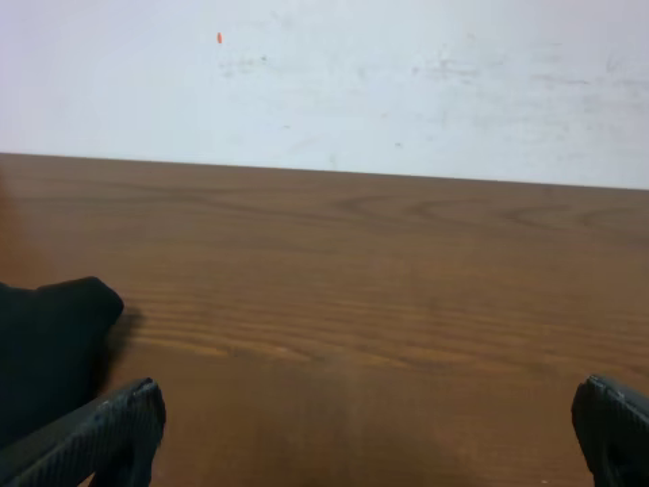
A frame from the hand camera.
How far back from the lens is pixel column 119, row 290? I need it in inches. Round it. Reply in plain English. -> Seen from the camera, pixel column 119, row 290 lies at a depth of 16 inches.
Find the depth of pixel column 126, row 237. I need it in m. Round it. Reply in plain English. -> From the lens, pixel column 126, row 237 is about 0.48 metres away.
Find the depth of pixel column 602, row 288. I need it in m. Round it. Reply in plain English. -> The camera sees pixel column 602, row 288 at a depth of 0.39 metres.
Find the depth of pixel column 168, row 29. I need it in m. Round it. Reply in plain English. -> Seen from the camera, pixel column 168, row 29 lies at a depth of 0.55 metres.
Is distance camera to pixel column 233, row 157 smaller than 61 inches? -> Yep
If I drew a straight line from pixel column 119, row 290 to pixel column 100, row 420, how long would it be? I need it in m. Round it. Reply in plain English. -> Between pixel column 119, row 290 and pixel column 100, row 420, the distance is 0.36 metres.
